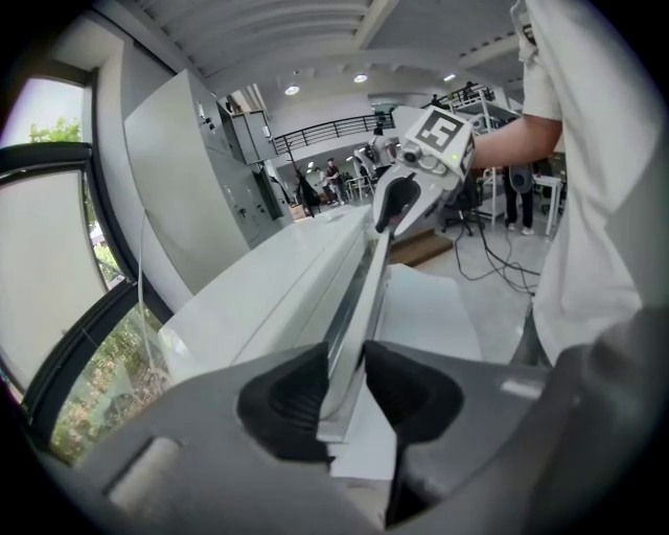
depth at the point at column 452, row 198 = 0.194 m
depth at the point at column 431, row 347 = 0.287 m
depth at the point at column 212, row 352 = 0.091 m
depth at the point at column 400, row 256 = 1.721 m
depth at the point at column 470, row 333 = 0.273 m
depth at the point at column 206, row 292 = 0.198 m
